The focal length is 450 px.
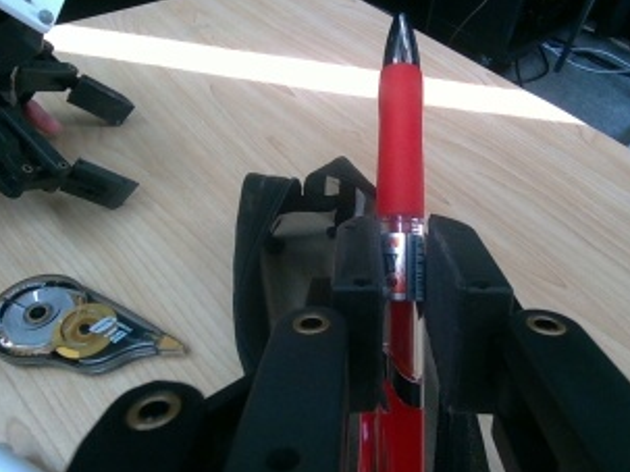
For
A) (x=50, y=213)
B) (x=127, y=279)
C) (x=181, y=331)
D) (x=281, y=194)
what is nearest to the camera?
(x=281, y=194)

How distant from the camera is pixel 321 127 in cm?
38.3

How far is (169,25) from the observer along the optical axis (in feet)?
1.589

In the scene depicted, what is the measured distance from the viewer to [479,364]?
0.077 meters

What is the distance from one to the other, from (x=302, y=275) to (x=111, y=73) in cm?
27.9

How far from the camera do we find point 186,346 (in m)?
0.253

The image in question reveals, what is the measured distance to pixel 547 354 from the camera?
0.063 meters

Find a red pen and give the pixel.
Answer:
[400, 132]

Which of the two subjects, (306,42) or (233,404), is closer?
(233,404)

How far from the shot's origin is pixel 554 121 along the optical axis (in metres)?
0.404

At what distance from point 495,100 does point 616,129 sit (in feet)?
4.370

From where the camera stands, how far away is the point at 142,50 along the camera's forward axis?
1.472 feet

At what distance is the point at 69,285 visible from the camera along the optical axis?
0.851 feet

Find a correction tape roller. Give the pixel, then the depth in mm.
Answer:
[73, 329], 244 mm

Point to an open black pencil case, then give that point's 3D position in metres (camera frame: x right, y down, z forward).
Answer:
(281,246), at (-0.021, 0.007, 0.294)

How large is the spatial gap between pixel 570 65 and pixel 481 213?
69.14 inches

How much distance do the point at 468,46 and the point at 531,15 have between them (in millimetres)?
259

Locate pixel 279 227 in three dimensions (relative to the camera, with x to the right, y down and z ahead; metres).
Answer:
(-0.022, -0.005, 0.298)

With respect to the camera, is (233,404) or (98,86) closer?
(233,404)

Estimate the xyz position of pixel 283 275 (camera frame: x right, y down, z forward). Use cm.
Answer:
(-1.8, 2.4, 28.2)
